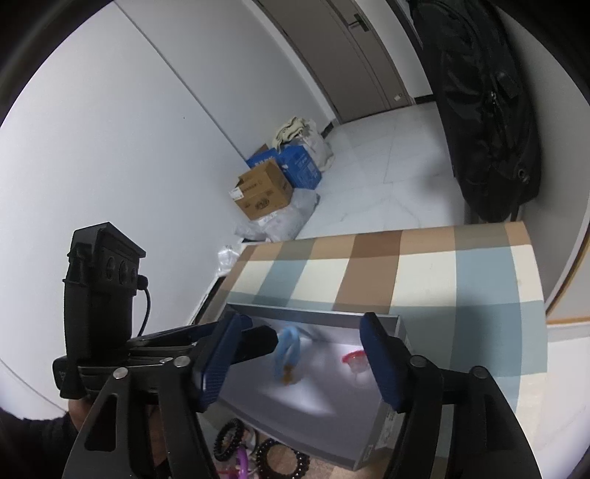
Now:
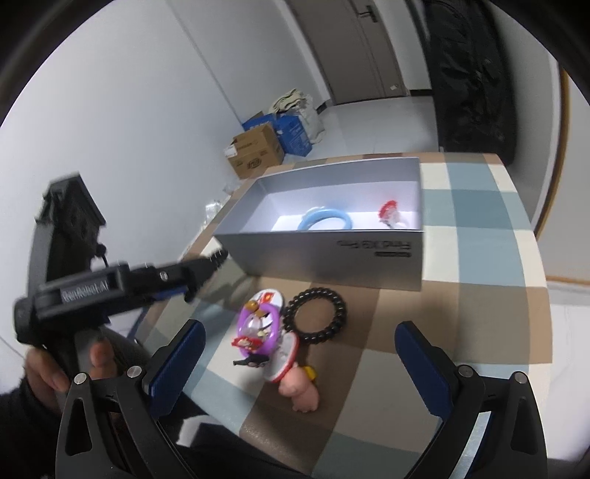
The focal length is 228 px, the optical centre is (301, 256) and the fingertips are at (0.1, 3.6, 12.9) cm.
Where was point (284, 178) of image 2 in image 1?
[254, 309]
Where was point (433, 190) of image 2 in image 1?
[433, 309]
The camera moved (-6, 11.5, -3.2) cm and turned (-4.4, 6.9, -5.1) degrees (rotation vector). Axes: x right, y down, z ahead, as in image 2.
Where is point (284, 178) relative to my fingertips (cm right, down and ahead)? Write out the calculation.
In image 1: (254, 309)
Lens distortion: small
Corrected for the turn = (254, 309) rotated by (4.4, -6.9, 5.1) degrees = (222, 287)
Shift in y = 287 - 178 = 109 px
Pixels from centre = 287 - 256 = 31 px
Depth = (focal length * move down - pixels from centre * move ahead) / shift = (228 * 11.5 - 31 * (-3.2)) / 109 = (2622 - (-99.2)) / 109 = 2721.2 / 109 = 25.0 cm
Right of the camera: about -1.9 cm
Down from the camera: about -8.9 cm
From the fingertips = (right, down, depth) - fingertips = (-1.9, -8.9, 25.0) - (0.1, 3.6, 12.9) = (-2.0, -12.5, 12.1) cm
Between the fingers? no
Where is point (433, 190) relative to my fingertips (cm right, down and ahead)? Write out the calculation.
In image 1: (433, 309)
Lens distortion: too large to triangulate
Depth by eye: about 21.8 cm
Right of the camera: about 14.9 cm
Down from the camera: about -7.4 cm
From the fingertips = (right, down, depth) - fingertips = (14.9, -7.4, 21.8) - (0.1, 3.6, 12.9) = (14.8, -11.0, 8.9) cm
Between the fingers? no
